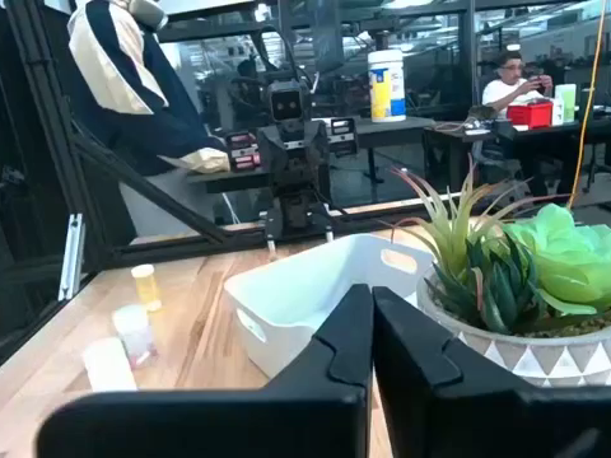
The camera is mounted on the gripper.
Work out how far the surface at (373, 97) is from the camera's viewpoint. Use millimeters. Roughly 1376 mm
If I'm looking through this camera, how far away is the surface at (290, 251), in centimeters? Roughly 75.4 cm
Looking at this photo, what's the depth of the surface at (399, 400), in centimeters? Roughly 7.5 cm
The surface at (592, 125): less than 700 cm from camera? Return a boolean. True
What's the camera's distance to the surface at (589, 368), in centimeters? Roughly 19.7 cm
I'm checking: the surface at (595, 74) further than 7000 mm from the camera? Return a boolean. False
